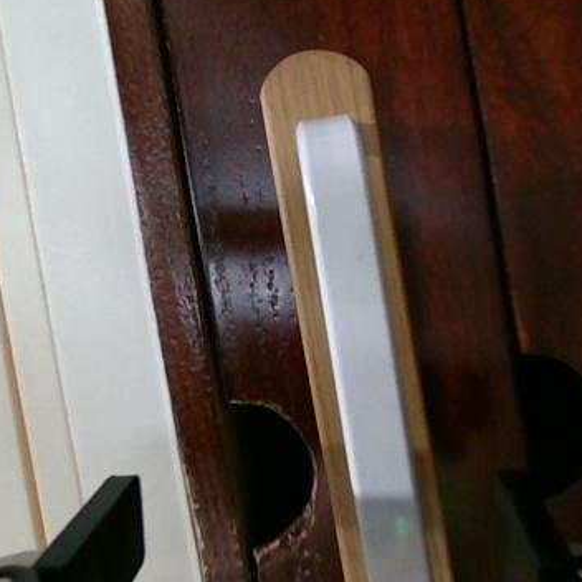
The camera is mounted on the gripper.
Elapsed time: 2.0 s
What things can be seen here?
Dark wooden panels with rounded cutouts, a pale wooden strip, a white bar, white trim, black gripper fingers
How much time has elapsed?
2.0 s
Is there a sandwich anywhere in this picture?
No, there is no sandwich in view.
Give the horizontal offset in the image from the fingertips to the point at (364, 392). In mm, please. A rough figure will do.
right by 13
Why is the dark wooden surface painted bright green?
The dark wooden surface is actually reddish-brown, not bright green.
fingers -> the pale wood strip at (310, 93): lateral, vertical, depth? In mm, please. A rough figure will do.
left by 1, up by 91 and forward by 21
